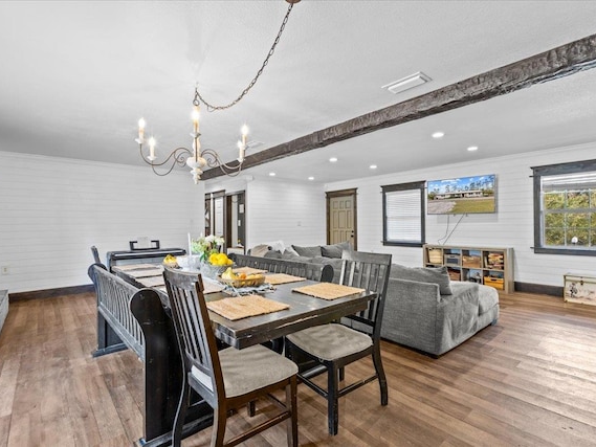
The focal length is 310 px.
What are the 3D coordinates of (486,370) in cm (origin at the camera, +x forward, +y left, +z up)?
(273, -162, -126)

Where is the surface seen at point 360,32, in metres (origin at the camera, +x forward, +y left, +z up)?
(2.10, -0.42, 1.28)

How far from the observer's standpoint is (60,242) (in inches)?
217

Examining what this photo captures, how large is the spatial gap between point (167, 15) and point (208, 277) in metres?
1.82

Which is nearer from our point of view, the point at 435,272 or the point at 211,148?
the point at 435,272

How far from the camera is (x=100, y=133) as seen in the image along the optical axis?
4.13 metres

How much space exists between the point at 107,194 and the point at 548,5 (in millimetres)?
6722

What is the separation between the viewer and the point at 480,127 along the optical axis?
13.6ft

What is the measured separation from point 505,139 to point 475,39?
10.4 feet

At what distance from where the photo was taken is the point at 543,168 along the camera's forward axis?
18.1 ft

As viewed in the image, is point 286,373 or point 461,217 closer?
point 286,373

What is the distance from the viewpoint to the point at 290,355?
8.07ft

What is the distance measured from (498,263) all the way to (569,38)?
14.7ft

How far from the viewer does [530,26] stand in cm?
208

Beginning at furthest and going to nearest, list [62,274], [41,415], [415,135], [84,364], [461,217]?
[461,217] > [62,274] > [415,135] > [84,364] > [41,415]

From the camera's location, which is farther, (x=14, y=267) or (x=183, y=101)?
(x=14, y=267)

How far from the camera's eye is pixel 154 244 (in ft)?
21.1

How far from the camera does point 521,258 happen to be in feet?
19.0

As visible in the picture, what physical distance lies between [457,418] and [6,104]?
490 centimetres

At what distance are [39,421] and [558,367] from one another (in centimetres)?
405

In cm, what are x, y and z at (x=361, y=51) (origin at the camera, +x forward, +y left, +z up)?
(232, -47, 127)

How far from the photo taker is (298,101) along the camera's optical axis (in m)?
3.20

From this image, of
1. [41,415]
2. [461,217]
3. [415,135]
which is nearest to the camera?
[41,415]
